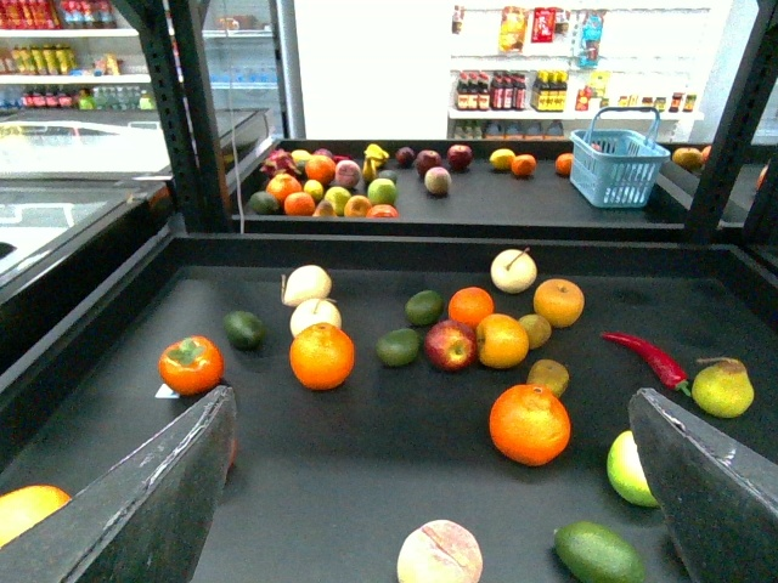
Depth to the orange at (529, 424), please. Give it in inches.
Approximately 22.8 in

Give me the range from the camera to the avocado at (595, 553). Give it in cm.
Approximately 46.3 cm

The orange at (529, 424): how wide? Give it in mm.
Approximately 98 mm

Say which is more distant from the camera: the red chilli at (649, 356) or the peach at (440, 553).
The red chilli

